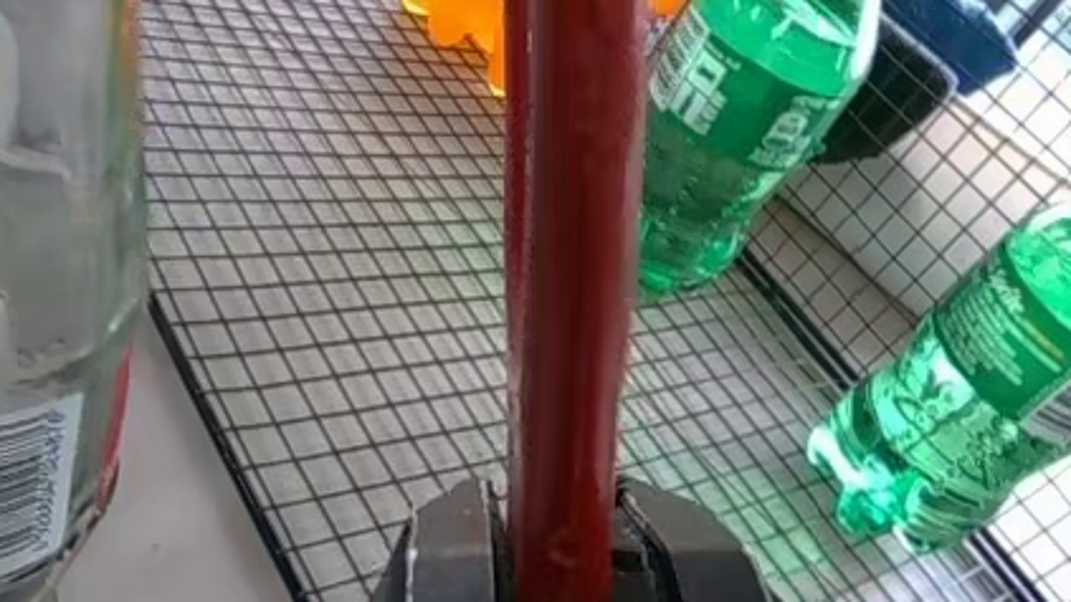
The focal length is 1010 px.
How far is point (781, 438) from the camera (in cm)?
35.0
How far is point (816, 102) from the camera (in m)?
0.291
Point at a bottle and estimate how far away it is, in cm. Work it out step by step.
Pixel: (765, 54)
Edges: (684, 11), (838, 113)
Size in the image = √((838 − 684)² + (113 − 11)²) = 185 px
Actual size ≈ 5.5 cm
Depth = focal length × actual size / size in the image = 1010 × 5.5 / 185 = 30.0 cm
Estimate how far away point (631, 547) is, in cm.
7.7
